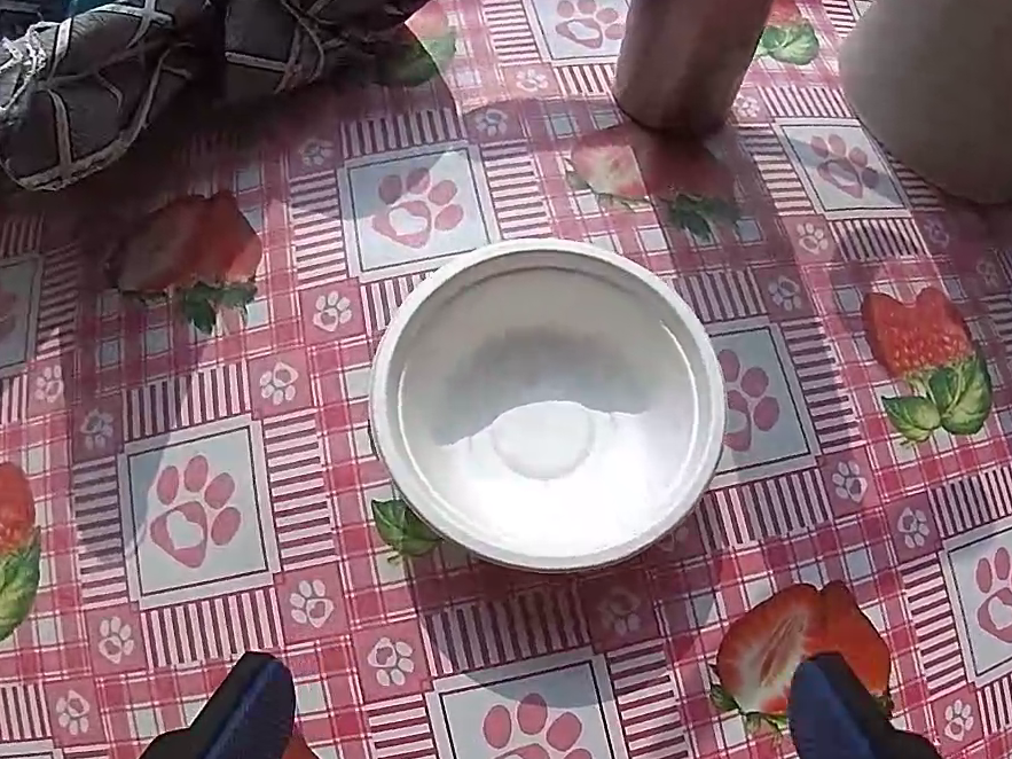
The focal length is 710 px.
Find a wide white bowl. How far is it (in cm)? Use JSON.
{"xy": [547, 386], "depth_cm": 31.1}
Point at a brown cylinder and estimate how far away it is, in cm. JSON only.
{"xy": [706, 14], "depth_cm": 27.7}
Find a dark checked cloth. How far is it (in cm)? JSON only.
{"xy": [63, 29], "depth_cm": 21.2}
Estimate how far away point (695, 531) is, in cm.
30.1
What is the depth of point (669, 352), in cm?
29.6
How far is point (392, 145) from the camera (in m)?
0.34
